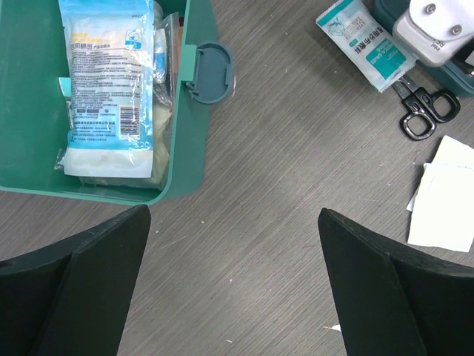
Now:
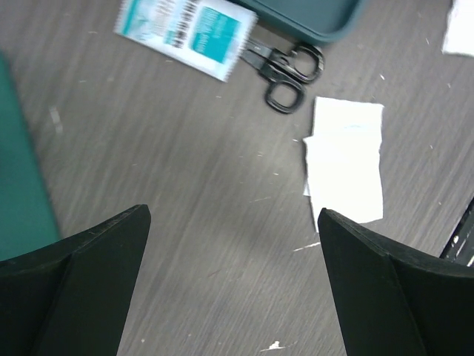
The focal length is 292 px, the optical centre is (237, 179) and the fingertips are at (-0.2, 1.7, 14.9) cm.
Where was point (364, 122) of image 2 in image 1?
out of view
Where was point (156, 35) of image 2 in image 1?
[344, 37]
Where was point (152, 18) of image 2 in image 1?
[346, 25]
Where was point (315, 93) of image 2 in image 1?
[443, 132]
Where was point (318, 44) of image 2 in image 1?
[461, 95]
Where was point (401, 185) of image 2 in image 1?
out of view
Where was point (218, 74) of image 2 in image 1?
[377, 85]
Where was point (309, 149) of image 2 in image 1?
[425, 173]
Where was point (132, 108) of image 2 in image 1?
[294, 96]
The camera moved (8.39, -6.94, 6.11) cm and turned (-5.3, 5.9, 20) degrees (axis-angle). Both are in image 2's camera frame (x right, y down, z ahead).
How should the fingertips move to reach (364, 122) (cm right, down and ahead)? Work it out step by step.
In image 1: out of view, so can't triangulate
Depth ≈ 25.8 cm
Right of the camera = (x - centre x) · depth / focal length = (364 - 237) · 25.8 / 292 = 11.2 cm
Down from the camera = (y - centre y) · depth / focal length = (122 - 179) · 25.8 / 292 = -5.0 cm
Offset = (right, down, depth) - fingertips = (11.2, -5.0, 25.8) - (-0.2, 1.7, 14.9) = (11.4, -6.7, 10.9) cm
Between the fingers? no
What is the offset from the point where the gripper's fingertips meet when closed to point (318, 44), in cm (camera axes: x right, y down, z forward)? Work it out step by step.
In image 1: (461, 95)
Lens distortion: small
Corrected for the turn = (461, 95) rotated by (5.3, -5.9, -20) degrees = (381, 6)
Disparity in x = 381 - 318 = 63 px
Pixels from centre = 381 - 237 = 144 px
Depth = (focal length · move right - pixels from centre · move ahead) / disparity = (292 · 8.39 - 144 · 6.11) / 63 = (2449.88 - 879.84) / 63 = 1570.04 / 63 = 24.9 cm
Right of the camera ≈ 7.1 cm
Down from the camera ≈ -11.7 cm
Offset = (right, down, depth) - fingertips = (7.1, -11.7, 24.9) - (-0.2, 1.7, 14.9) = (7.3, -13.4, 10.0) cm
Between the fingers? no
